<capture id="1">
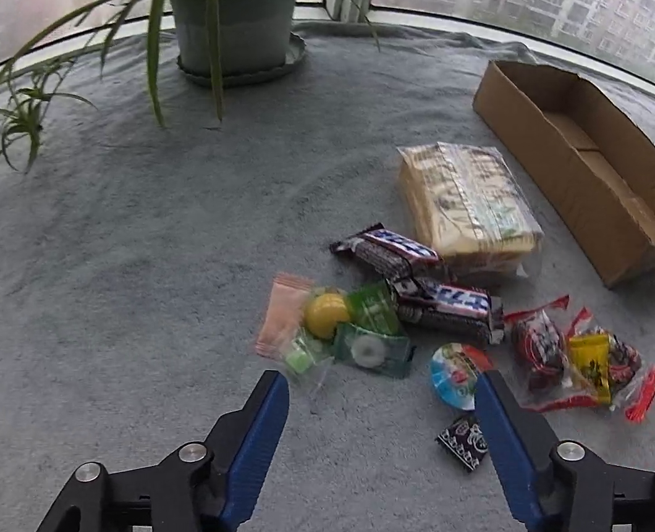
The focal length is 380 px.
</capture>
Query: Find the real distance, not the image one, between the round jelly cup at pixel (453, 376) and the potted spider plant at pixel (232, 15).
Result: 34.5 centimeters.
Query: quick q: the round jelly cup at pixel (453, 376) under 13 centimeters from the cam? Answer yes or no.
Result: No.
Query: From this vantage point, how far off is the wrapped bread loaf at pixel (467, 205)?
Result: 23.6 centimeters.
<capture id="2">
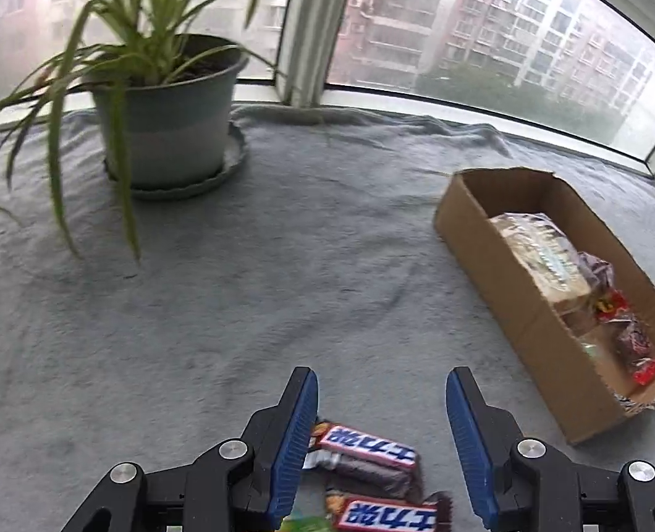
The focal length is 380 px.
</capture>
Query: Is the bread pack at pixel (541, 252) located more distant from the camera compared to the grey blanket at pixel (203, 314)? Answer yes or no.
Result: Yes.
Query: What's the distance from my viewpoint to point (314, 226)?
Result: 33.2 centimeters.
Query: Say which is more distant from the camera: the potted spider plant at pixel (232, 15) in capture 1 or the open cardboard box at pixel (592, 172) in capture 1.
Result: The potted spider plant.
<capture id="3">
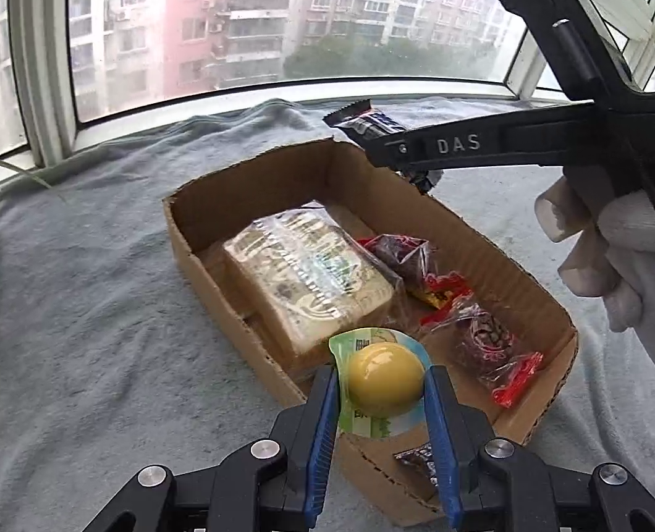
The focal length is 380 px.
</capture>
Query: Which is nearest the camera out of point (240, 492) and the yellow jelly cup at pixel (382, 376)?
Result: Point (240, 492).
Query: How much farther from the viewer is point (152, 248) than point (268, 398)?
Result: 7.0 centimeters.
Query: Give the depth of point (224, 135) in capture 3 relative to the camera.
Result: 41.9 centimeters.
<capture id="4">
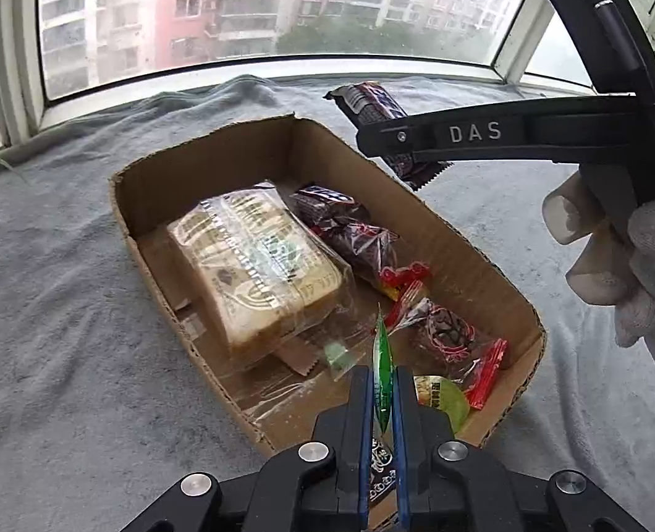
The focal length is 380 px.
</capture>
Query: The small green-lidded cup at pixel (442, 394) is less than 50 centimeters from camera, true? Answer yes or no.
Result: Yes.
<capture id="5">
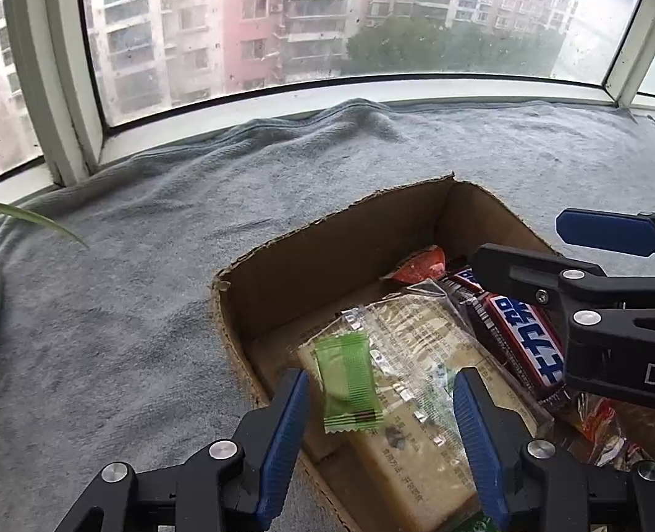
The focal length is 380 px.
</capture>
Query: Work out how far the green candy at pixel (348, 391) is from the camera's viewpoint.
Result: 15.5 centimeters.
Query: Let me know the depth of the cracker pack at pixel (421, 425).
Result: 14.5 centimeters.
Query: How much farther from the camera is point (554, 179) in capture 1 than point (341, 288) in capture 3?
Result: 5.3 centimeters.
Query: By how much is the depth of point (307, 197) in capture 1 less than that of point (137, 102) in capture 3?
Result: 13.1 centimeters.
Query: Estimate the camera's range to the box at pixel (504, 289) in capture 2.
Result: 27.5 centimeters.
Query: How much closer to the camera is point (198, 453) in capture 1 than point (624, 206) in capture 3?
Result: 2.7 centimeters.
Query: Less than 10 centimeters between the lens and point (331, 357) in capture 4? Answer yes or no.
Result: No.
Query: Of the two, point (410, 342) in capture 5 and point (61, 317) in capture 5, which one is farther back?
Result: Point (61, 317) in capture 5.
